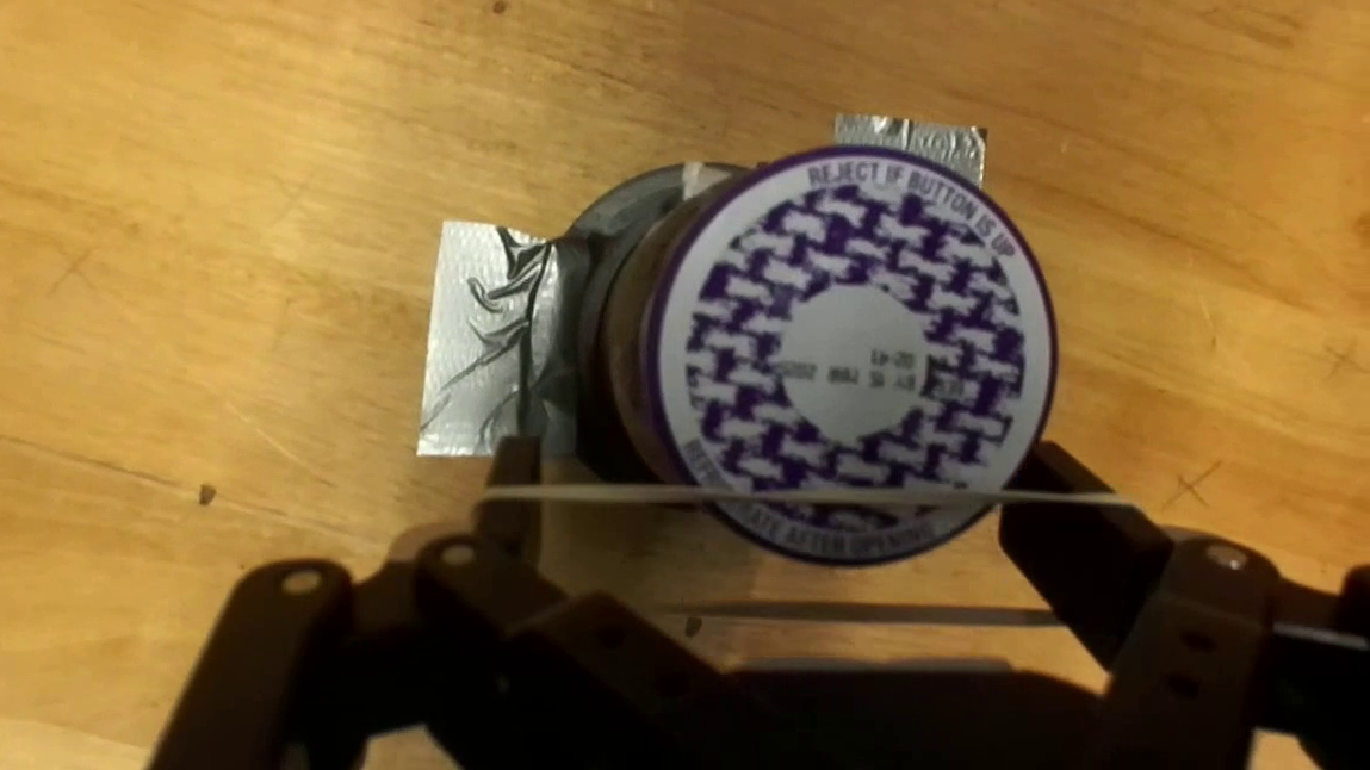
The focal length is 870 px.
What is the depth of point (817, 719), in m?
0.087
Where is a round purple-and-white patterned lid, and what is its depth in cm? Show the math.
Position in the image: (853, 339)
Endpoints: (647, 320), (1052, 318)
Size in pixels = sqrt((1052 - 647)^2 + (320 - 318)^2) = 405 px
True size: about 6.1 cm
Depth = focal length * true size / size in pixels = 870 * 6.1 / 405 = 13.1 cm
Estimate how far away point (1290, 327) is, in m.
0.277
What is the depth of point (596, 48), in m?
0.256
